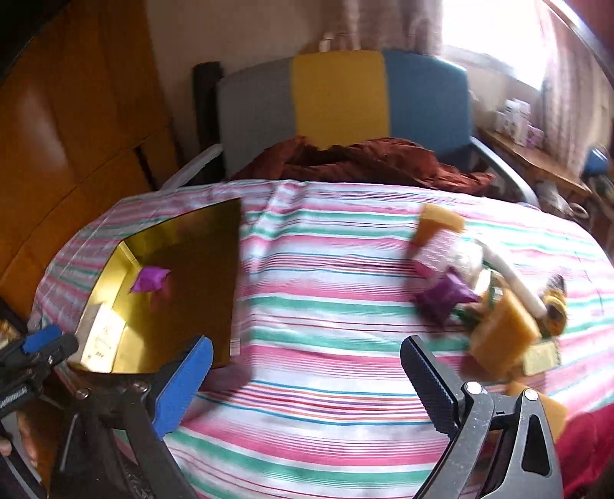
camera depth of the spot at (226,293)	12 inches
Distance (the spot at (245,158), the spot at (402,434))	45 inches
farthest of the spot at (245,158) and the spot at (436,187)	The spot at (245,158)
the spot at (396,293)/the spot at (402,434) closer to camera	The spot at (402,434)
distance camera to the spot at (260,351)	9 inches
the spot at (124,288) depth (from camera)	13 inches
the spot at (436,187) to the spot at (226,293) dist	19 inches
